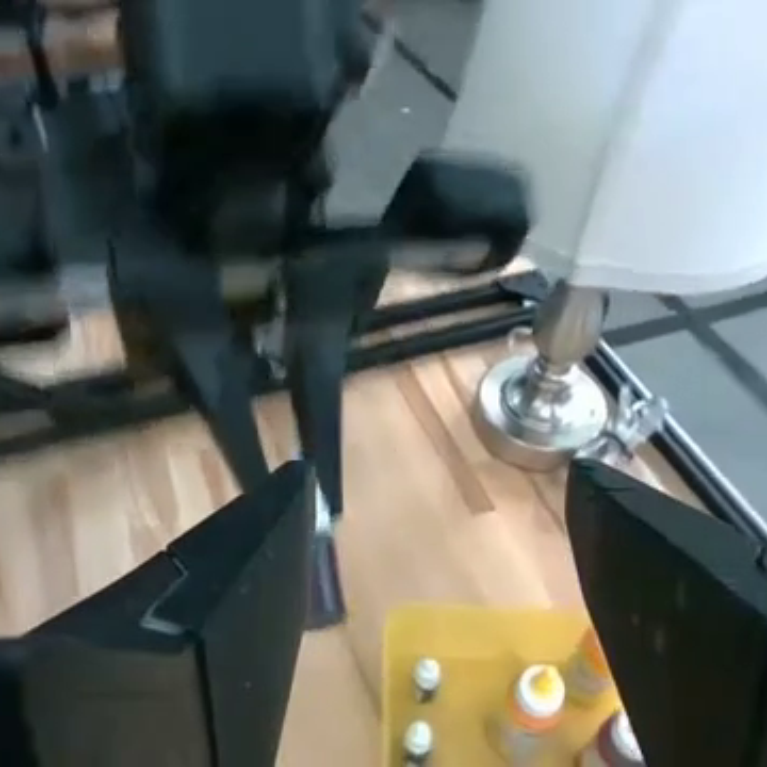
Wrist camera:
Q1. Is it false that the white cap seen at (537, 682) sits left of the photo's centre?
A1. yes

Q2. From the camera's view, if a tape measure were pulled out from the white cap seen at (537, 682) to reach the gripper, which way would it extend, left or right?
A2. left

